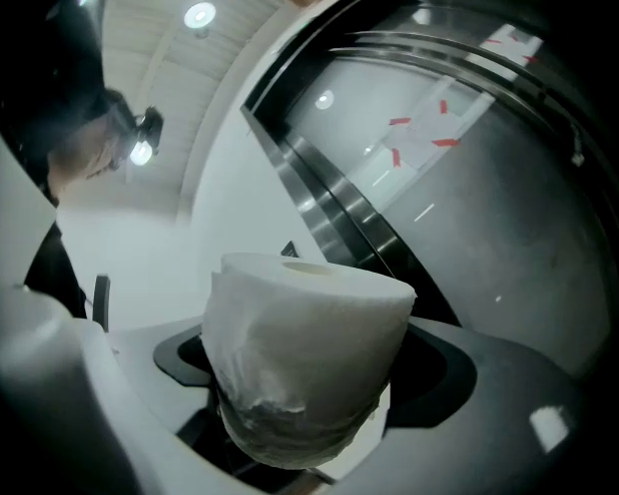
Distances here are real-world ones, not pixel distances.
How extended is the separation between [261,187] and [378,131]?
26.03 inches

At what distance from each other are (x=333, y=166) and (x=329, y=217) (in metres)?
0.399

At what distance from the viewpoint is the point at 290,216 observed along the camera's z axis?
609 millimetres

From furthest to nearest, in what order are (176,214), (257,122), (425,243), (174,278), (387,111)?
(176,214), (174,278), (257,122), (387,111), (425,243)

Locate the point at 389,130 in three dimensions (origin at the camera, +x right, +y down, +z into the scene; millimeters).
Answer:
(348, -505, 511)

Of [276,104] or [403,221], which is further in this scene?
[276,104]

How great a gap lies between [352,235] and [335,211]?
0.380ft

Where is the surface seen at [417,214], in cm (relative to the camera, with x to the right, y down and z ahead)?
(37.6, -11.2, 45.5)

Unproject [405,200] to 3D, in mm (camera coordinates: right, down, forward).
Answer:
(349, -168, 484)

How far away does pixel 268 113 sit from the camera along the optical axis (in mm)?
1040

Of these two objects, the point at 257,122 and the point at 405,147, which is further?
the point at 257,122

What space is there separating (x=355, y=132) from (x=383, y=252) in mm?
597

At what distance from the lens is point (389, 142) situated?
1.689 feet

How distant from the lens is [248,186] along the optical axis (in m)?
0.929

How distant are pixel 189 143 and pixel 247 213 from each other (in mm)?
4260

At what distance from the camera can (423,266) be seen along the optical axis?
17.24 inches

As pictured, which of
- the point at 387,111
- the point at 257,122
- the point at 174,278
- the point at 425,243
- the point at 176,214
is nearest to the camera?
the point at 425,243

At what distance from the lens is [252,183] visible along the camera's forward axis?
889mm

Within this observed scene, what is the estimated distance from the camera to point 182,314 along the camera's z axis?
87.38 inches

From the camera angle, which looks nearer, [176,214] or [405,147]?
[405,147]

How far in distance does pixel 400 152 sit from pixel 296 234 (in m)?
0.532

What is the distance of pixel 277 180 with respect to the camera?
0.692 m

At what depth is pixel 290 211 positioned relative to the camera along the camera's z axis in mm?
610
